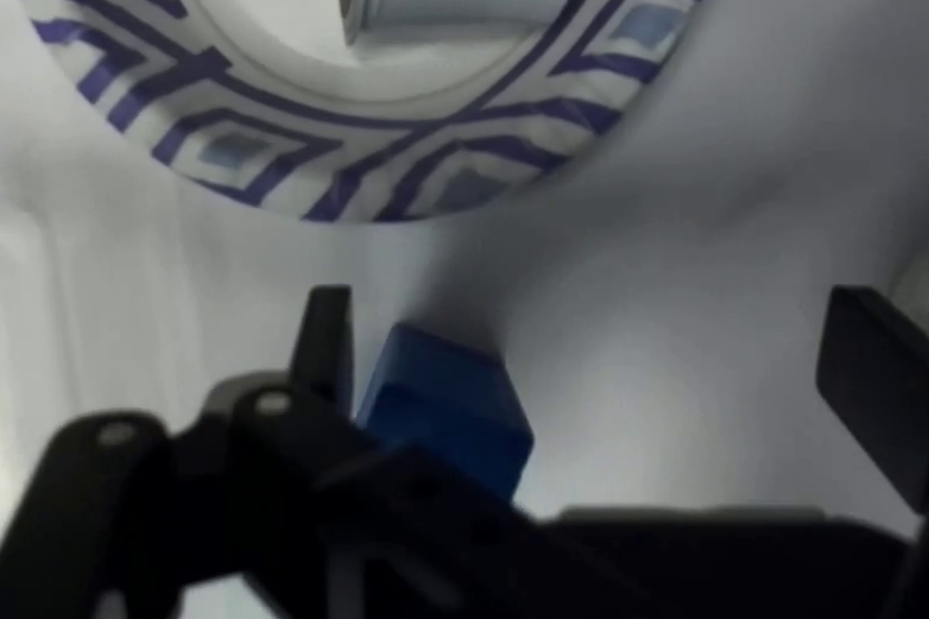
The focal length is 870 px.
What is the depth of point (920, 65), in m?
0.216
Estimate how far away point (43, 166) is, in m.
0.212
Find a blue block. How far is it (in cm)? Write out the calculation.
Pixel: (442, 399)
Edge pixels: (376, 369), (533, 443)
Span in pixels = sqrt((533 - 376)^2 + (443 - 369)^2) = 174 px
Real span ≈ 3.4 cm
Depth = focal length * real span / span in pixels = 870 * 3.4 / 174 = 17.0 cm
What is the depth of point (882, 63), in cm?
21.6
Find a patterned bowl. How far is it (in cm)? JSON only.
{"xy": [310, 153], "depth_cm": 17.9}
